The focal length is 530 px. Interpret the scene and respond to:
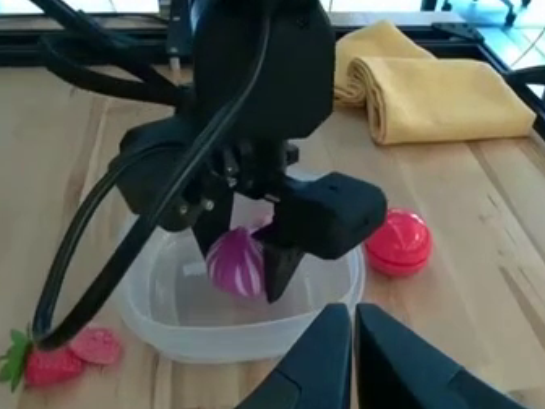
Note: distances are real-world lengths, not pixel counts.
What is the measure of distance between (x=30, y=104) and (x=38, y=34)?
0.150 m

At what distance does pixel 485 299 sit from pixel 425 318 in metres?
0.057

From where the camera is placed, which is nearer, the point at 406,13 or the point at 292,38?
the point at 292,38

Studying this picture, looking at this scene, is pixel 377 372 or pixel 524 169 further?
pixel 524 169

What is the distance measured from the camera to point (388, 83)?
595mm

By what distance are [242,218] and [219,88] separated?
15.4cm

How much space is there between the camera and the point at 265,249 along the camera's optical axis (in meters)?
0.332

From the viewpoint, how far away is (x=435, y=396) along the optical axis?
0.064 m

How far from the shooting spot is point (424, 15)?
0.854 m

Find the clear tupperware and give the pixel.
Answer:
(167,307)

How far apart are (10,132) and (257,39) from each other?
439 mm

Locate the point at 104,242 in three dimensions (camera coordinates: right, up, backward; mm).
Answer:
(-140, -33, -451)

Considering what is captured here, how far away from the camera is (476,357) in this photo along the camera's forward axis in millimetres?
361

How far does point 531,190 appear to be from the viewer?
1.701ft

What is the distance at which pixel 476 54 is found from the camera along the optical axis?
2.498 ft

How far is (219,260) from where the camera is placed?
35.0 cm

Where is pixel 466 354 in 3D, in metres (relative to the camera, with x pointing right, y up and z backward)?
(0.139, -0.108, -0.364)
